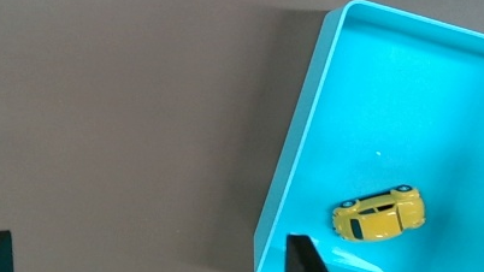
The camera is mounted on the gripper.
(1) Does the right half of the photo contain less or more of the yellow beetle car at <377, 217> than the left half?
Solution: more
(2) If the image were rotated by two quarter turns, would the teal bin at <447, 110> sit on the right or left?
Solution: left
